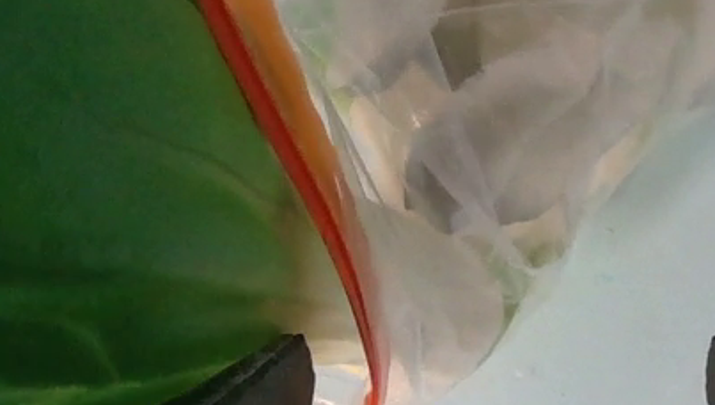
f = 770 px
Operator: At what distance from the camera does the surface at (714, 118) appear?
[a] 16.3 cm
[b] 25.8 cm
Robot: b
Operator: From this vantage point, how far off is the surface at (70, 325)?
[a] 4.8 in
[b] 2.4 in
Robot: a
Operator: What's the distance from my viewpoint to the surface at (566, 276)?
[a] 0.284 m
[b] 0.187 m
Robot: a
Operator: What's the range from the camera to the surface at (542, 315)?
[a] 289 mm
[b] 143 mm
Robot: a
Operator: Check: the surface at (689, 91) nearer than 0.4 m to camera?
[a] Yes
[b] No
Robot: a
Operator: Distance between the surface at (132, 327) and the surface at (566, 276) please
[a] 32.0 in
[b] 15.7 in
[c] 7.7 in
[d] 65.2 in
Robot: c
